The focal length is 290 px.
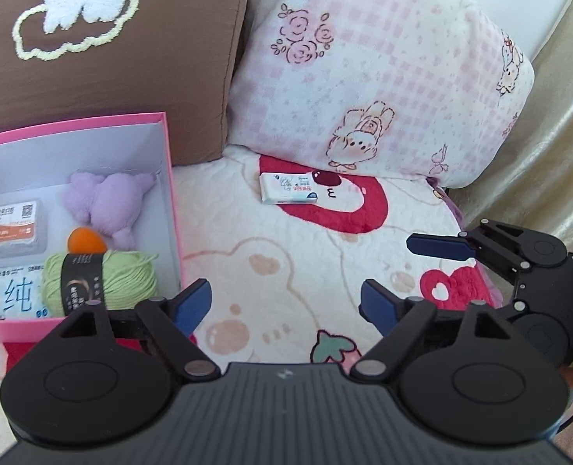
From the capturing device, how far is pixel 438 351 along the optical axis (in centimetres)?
6.3

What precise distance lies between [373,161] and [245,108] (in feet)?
0.782

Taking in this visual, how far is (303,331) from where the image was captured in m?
0.327

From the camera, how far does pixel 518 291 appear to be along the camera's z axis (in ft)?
0.445

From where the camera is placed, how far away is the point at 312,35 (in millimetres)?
290

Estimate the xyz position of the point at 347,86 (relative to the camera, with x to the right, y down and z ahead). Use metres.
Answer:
(0.083, -0.198, 0.356)

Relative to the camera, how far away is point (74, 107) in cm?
22.8

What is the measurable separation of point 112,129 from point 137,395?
298 millimetres

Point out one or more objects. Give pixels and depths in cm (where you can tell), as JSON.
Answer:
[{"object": "purple plush", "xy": [109, 201], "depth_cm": 27.7}, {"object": "orange ball", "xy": [86, 241], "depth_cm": 25.4}, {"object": "blanket", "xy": [265, 256], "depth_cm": 36.0}, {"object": "pink pillow", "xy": [378, 73], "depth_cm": 34.6}, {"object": "pink box", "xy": [168, 195]}, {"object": "white packet", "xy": [289, 187], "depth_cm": 40.6}]

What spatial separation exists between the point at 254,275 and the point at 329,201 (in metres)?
0.174

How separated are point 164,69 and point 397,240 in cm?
40.9

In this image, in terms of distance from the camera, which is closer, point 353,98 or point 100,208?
point 100,208

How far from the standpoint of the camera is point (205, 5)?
222 millimetres

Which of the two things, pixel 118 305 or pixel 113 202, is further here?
pixel 113 202

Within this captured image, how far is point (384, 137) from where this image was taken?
1.456ft

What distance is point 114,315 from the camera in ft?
0.282

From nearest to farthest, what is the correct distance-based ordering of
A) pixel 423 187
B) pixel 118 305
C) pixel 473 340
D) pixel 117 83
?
pixel 473 340
pixel 118 305
pixel 117 83
pixel 423 187

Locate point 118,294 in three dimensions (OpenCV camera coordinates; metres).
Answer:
(-0.142, 0.054, 0.215)
